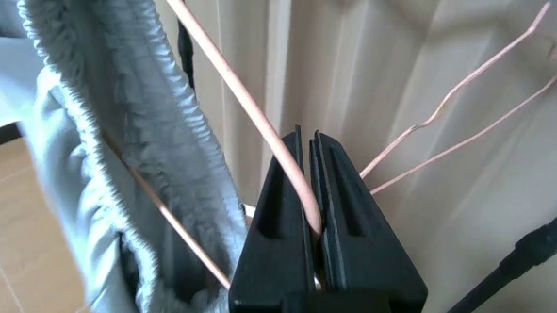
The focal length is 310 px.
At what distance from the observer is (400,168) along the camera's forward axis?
52.8 cm

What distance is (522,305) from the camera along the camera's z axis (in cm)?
54.4

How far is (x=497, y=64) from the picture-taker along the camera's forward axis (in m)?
0.348

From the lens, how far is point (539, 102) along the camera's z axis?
0.346 metres

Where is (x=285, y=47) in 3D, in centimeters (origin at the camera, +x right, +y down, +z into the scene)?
(1.2, -18.1, 50.8)

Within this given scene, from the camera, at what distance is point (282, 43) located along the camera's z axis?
50.7cm

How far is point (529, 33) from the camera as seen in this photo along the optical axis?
0.314 m

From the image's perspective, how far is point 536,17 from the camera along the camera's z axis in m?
0.303

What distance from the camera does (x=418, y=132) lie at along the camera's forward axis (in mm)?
462

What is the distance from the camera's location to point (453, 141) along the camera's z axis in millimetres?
436
